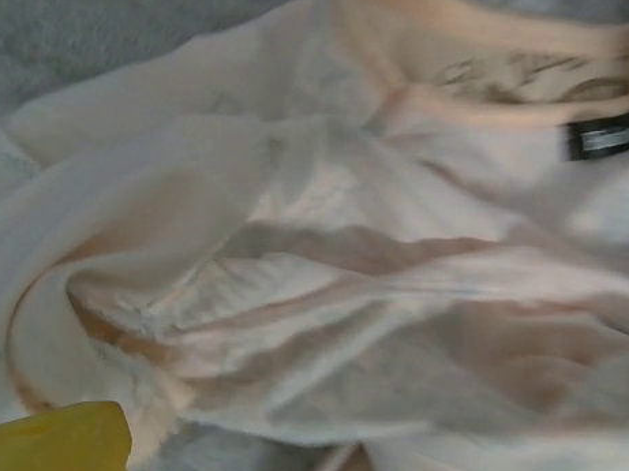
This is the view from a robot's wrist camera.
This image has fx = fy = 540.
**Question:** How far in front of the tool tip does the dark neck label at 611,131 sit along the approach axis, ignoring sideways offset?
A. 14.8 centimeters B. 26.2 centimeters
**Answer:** A. 14.8 centimeters

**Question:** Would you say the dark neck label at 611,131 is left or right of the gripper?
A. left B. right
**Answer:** B. right

